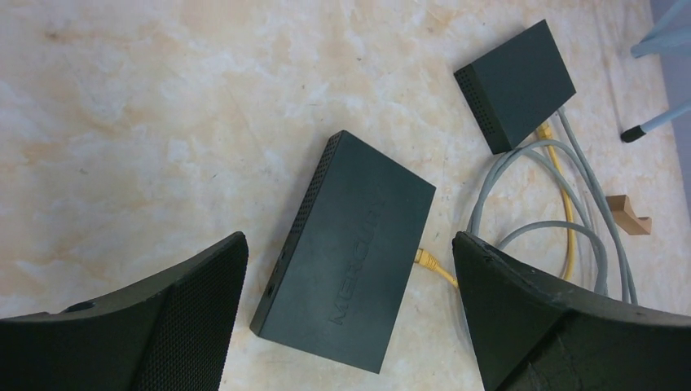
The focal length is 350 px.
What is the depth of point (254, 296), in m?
0.249
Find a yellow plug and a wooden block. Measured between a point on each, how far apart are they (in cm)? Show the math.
Yellow plug: pixel (425, 260), depth ≈ 30.4 cm
Wooden block: pixel (634, 224), depth ≈ 47.9 cm
Gap in the image plane ≈ 32.6 cm
Depth gap = 47.9 − 30.4 = 17.5 cm
Total distance = √(gap in the image plane² + depth gap²) = √(32.6² + 17.5²) = 37.0 cm
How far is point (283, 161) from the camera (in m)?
0.270
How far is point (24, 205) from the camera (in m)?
0.195
